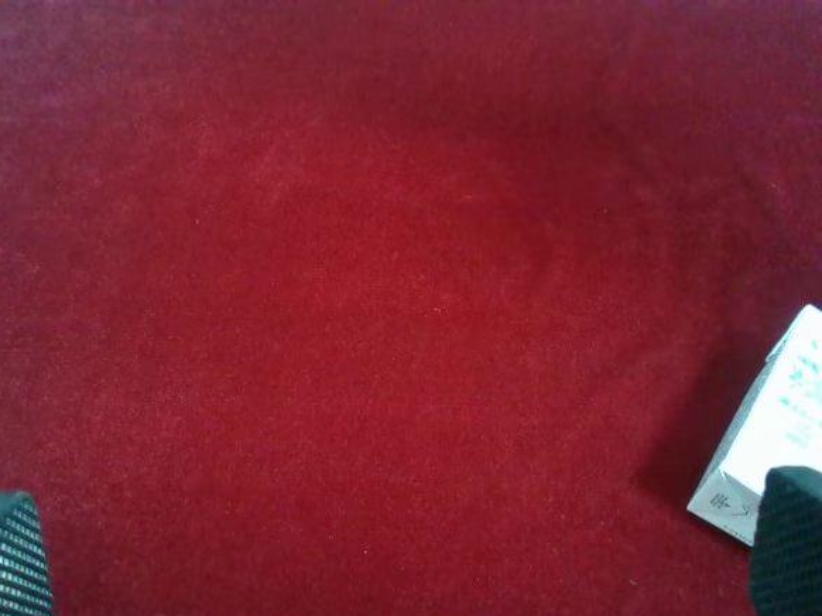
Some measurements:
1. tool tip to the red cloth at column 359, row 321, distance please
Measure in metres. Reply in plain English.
Distance is 0.325 metres.
